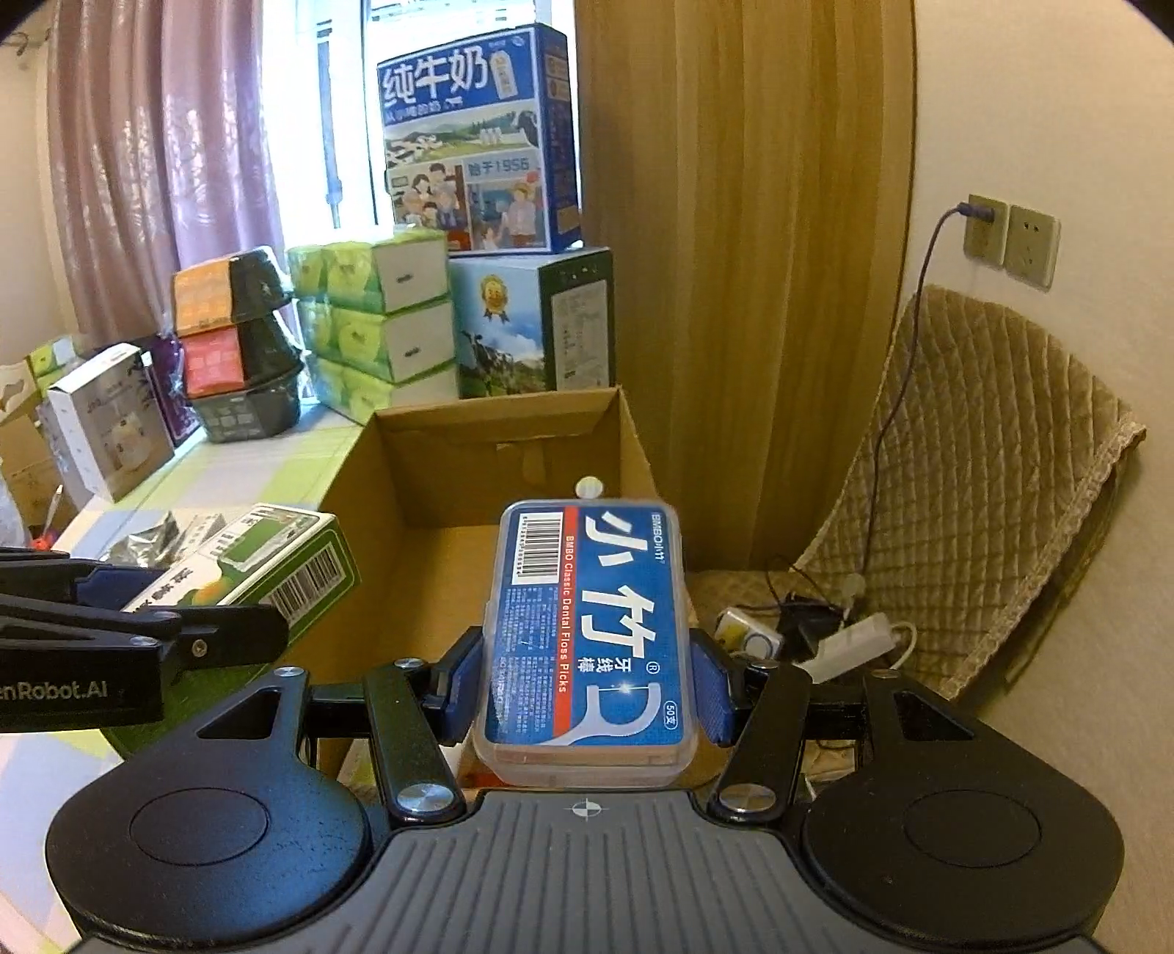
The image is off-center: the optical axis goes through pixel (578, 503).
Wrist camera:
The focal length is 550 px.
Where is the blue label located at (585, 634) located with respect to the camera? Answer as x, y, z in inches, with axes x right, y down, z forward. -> [0.0, 1.1, 5.0]
